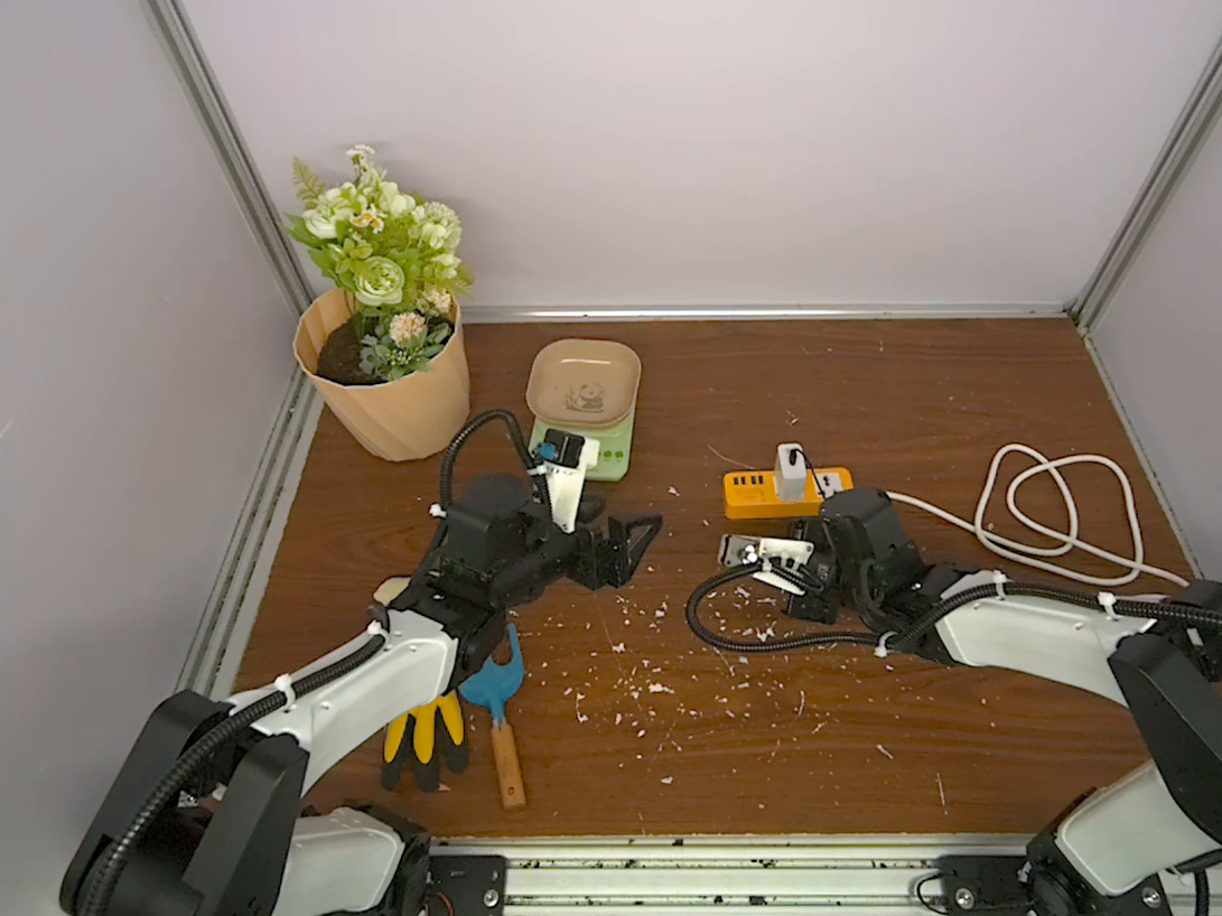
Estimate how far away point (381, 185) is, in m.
0.932
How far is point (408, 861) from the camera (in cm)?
66.5
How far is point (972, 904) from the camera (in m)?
0.743
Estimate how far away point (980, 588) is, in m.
0.616
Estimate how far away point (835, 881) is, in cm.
76.9
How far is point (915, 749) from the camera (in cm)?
83.5
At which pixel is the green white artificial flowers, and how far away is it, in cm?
(394, 260), 91.8 cm
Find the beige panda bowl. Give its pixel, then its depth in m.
(572, 383), 1.103 m
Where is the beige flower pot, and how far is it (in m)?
(397, 375), 0.921 m
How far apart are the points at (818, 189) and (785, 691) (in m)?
0.633
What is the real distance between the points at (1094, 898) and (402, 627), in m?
0.575
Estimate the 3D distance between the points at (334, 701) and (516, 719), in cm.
38.8
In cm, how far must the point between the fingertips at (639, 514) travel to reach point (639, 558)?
7.3
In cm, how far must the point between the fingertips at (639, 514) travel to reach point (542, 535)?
12.8
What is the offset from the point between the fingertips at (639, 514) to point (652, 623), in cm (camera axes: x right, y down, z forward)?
1.4, 13.5, 7.5
